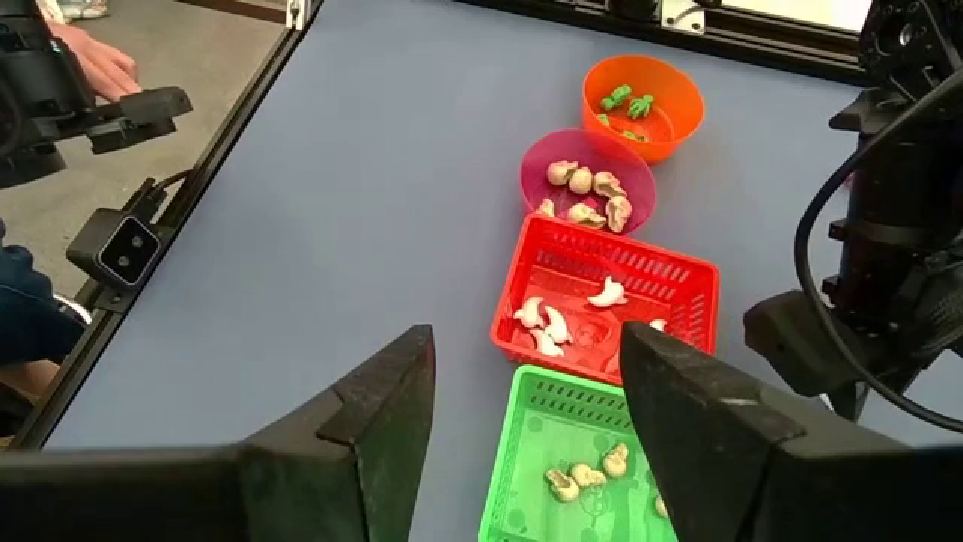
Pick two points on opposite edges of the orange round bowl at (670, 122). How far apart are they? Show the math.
Actual size ≈ 11.8 cm
Opposite edges: (587, 75), (693, 132)
Apparent size = sqrt((693 - 587)^2 + (132 - 75)^2) = 120 px
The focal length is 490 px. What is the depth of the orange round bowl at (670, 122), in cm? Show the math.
Distance = focal length * actual size / apparent size = 490 * 11.8 / 120 = 48.2 cm
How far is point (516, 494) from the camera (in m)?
0.334
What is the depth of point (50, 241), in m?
1.353
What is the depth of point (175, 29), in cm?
177.5
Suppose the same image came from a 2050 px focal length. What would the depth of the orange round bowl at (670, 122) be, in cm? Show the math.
Distance = focal length * actual size / apparent size = 2050 * 11.8 / 120 = 201.6 cm
